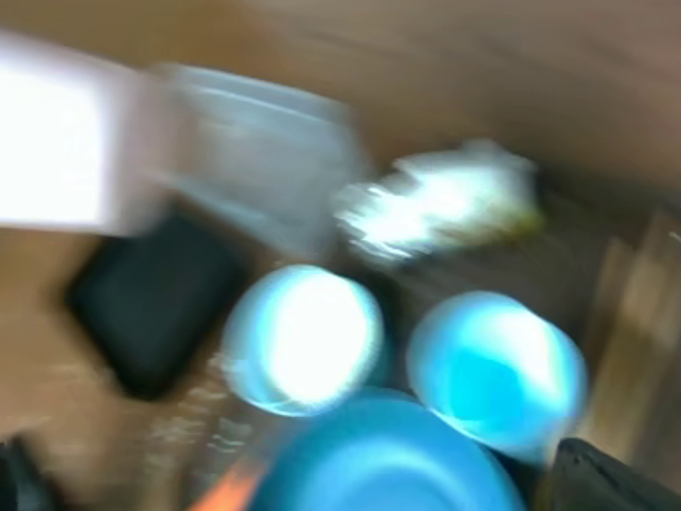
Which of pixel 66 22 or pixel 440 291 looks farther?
pixel 66 22

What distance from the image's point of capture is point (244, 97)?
651 millimetres

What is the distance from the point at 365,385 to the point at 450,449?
9.1 cm

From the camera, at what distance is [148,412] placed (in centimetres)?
56.2

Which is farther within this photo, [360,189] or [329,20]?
[329,20]

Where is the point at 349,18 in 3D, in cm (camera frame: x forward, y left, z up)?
(74.9, -1.0, 30.0)

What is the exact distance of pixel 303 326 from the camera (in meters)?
0.499

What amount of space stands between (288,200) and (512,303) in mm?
206

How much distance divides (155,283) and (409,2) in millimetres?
445

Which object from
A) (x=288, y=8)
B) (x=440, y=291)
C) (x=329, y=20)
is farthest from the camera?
(x=288, y=8)

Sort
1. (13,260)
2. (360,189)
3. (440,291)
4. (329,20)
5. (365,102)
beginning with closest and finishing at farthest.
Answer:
(440,291) → (360,189) → (365,102) → (329,20) → (13,260)

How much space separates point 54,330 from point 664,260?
686mm

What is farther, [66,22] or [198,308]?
[66,22]

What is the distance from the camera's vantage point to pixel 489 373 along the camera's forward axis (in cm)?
33.3

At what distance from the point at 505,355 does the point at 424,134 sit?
0.292m

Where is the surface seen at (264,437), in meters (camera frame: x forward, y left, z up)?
(0.477, 0.065, -0.153)

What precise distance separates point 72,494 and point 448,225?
45.8 centimetres

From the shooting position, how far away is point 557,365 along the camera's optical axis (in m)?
0.310

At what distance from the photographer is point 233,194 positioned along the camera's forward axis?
67.5cm

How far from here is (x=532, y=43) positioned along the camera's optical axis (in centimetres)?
56.1

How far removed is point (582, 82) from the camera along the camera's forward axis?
508mm

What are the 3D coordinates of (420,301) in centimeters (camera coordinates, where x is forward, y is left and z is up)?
(46.8, -6.3, -3.7)

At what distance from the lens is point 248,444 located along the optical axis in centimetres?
48.1
